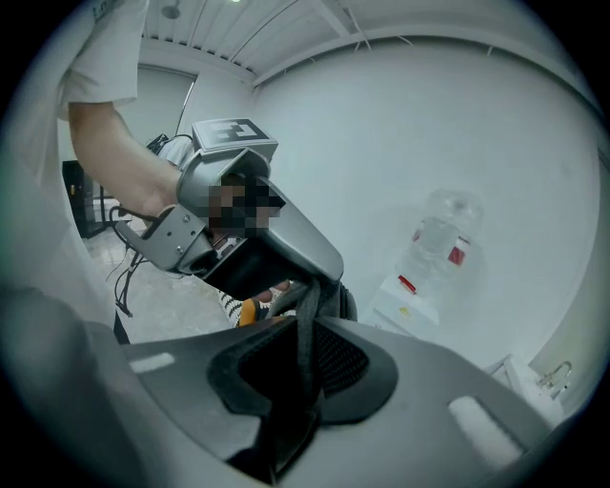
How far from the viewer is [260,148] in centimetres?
11.6

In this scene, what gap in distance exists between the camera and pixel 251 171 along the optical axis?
117 mm

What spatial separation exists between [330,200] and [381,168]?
0.41 m

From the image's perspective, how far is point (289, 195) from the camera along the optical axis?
4.295ft

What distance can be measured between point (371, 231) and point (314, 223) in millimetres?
456

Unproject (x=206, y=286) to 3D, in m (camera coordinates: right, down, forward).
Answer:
(-0.952, 0.390, 1.198)

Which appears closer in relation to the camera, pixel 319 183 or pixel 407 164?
pixel 407 164

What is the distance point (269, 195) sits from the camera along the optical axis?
11.7cm

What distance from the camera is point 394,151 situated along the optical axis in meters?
0.69

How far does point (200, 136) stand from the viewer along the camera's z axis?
0.10m

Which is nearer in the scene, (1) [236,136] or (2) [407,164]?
(1) [236,136]

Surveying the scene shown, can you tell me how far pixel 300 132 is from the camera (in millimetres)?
1170

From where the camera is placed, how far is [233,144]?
0.345 ft

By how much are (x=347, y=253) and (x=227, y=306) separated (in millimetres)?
838

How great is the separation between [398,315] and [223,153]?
2.232 ft

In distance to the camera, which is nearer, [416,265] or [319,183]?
[416,265]

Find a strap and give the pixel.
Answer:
(307, 315)

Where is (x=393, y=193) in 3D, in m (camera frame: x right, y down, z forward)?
(0.507, -0.300, 0.731)
